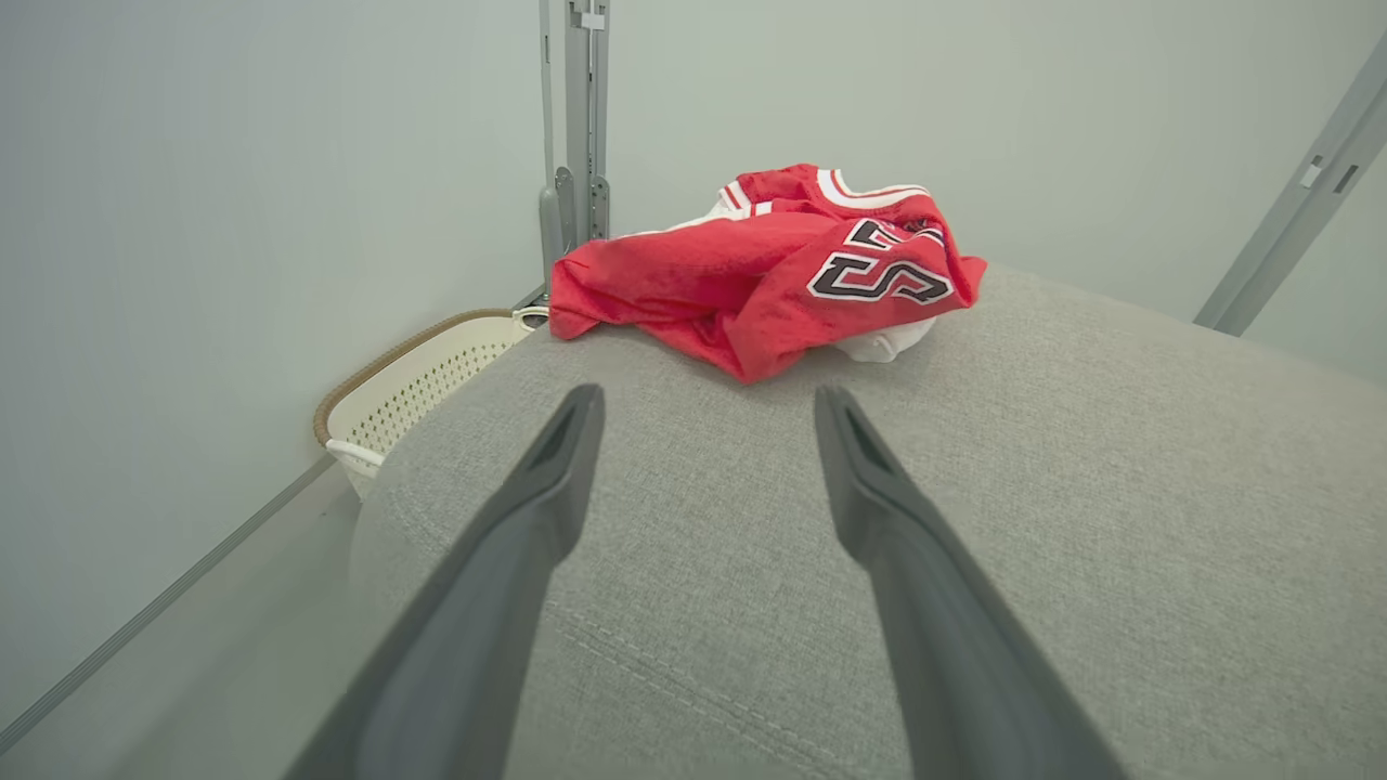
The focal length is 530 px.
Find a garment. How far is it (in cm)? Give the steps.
Pixel: (775, 265)
Edge pixels: (550, 309), (956, 245)
Size in pixels = sqrt((956 - 550)^2 + (309 - 245)^2) = 411 px
Real size ≈ 23.1 cm
Depth = focal length * real size / size in pixels = 530 * 23.1 / 411 = 29.8 cm
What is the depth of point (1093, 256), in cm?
73.7
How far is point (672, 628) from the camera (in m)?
0.207
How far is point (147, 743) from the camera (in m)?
0.408
